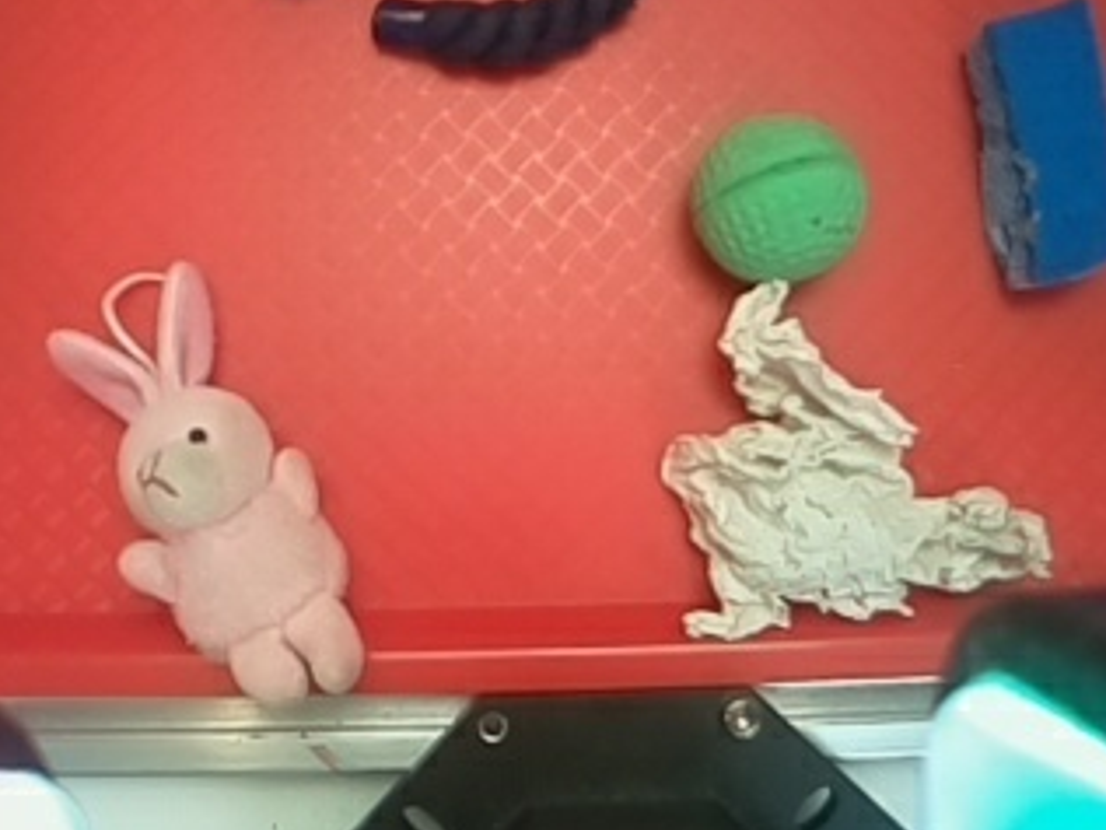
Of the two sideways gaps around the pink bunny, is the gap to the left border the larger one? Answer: No.
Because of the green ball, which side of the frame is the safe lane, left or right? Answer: Left.
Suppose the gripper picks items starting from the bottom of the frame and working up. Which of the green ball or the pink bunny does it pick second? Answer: The green ball.
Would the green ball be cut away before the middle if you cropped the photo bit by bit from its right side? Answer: Yes.
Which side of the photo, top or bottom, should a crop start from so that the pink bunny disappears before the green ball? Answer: Bottom.
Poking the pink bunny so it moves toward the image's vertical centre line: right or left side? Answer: Left.
